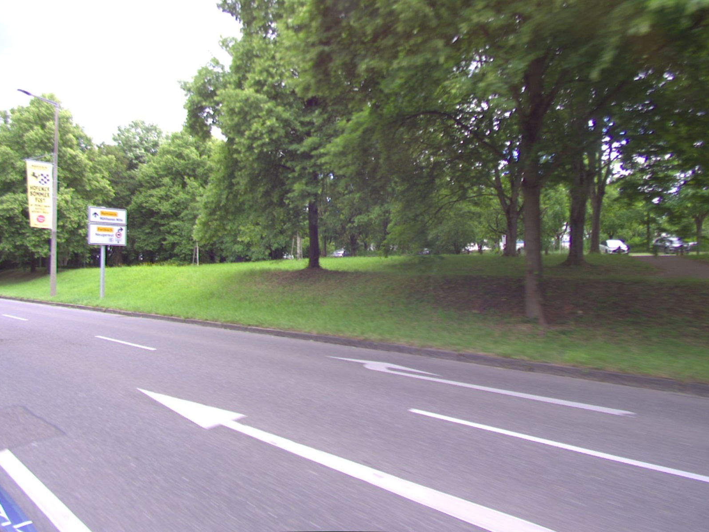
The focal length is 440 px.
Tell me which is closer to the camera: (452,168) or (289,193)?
(452,168)

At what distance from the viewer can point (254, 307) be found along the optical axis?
14438 mm

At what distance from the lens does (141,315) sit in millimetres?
14939

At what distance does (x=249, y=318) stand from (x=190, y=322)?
2.05 m

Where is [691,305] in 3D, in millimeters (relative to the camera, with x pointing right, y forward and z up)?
(7058, 9553, -803)

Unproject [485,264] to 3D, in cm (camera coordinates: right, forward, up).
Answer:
(628, 2146, 4)

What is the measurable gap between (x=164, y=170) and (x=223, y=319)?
46.2 m

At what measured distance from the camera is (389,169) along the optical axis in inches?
461

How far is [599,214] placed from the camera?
6029 centimetres

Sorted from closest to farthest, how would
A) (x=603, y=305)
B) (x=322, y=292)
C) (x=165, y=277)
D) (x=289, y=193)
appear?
1. (x=603, y=305)
2. (x=322, y=292)
3. (x=289, y=193)
4. (x=165, y=277)

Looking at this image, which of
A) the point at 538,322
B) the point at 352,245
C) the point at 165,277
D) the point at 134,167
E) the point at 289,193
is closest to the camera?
the point at 538,322

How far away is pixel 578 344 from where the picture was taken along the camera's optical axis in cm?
788

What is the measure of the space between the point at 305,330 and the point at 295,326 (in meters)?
0.53

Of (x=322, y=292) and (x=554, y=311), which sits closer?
(x=554, y=311)

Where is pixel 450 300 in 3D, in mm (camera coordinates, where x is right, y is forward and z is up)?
(2679, 12524, -950)

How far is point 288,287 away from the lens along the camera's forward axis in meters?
17.5

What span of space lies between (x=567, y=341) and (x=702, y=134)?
18.0ft

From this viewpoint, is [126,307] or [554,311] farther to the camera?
[126,307]

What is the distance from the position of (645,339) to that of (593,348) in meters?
1.30

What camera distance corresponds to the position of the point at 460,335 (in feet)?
28.7

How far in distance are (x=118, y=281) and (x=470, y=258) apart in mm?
20483

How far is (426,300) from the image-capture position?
12.9 metres

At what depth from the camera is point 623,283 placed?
37.0ft
